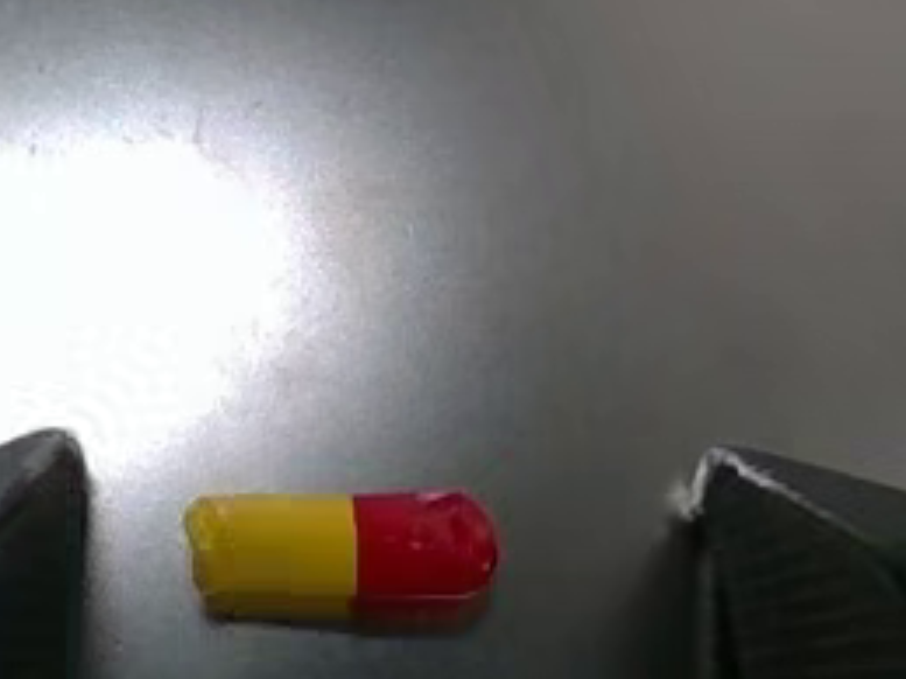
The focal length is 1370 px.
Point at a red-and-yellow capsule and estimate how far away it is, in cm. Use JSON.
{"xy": [271, 554], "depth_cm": 9.9}
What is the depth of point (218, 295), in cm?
11.0
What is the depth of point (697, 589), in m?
0.106
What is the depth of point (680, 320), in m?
0.113
